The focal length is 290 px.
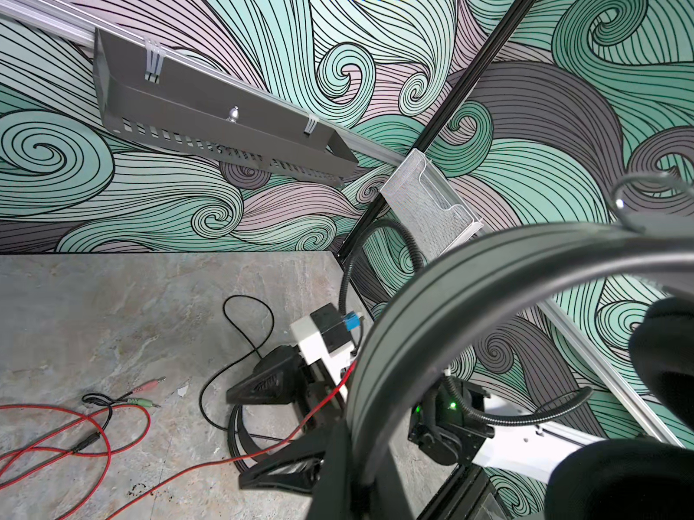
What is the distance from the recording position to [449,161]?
2.723ft

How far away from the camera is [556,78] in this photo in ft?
2.146

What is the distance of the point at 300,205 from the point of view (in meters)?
0.840

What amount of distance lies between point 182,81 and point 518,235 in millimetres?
535

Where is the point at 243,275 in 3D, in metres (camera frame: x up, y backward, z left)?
(-0.039, -0.763, 0.268)

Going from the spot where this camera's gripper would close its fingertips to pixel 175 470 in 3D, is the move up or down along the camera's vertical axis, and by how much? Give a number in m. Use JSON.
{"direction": "down", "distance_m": 0.248}

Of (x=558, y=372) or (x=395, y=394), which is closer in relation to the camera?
(x=395, y=394)

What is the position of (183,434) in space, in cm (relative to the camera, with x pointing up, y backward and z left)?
(-26.8, -47.8, 26.7)

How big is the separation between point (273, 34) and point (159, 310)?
522mm

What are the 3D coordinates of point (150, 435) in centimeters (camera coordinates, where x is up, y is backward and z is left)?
(-25.6, -45.6, 30.5)

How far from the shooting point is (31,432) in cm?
39.4

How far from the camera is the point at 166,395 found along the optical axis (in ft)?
1.645

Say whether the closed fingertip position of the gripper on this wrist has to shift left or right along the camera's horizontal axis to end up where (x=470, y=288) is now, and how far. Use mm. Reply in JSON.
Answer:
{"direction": "right", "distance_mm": 28}

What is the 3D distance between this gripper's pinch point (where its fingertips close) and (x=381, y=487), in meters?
0.029

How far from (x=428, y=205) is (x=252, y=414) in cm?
60.7

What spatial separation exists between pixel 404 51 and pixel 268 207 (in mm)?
468

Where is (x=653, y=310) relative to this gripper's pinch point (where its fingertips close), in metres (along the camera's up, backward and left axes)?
(0.033, -0.028, -0.130)

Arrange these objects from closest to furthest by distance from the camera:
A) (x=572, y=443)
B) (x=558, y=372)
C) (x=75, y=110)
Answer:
(x=572, y=443) → (x=75, y=110) → (x=558, y=372)

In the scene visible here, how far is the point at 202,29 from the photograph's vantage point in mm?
452

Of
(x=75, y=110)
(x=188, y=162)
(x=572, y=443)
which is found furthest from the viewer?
(x=188, y=162)

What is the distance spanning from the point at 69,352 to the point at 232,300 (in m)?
0.288

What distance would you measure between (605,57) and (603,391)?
0.650m

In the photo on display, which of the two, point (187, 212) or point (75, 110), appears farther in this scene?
point (187, 212)

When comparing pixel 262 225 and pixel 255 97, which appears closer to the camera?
pixel 255 97

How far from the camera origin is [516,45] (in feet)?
2.323

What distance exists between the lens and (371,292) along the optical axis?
1028 millimetres

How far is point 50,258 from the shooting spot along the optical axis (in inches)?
21.56
